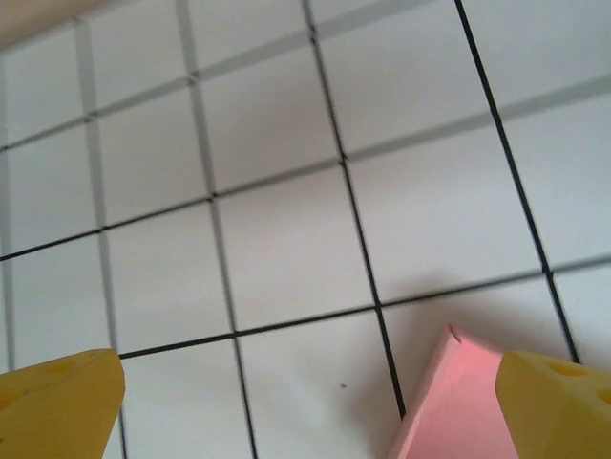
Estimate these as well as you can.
Q1. Find the offset of the paper box located at (453,411) from the fingertip point, expressed in the gripper frame. [inches] Answer in a sentence.
A1. Along the gripper's own axes, the paper box located at (453,411) is offset from the fingertips by 3.4 in right, 4.7 in down and 3.2 in forward.

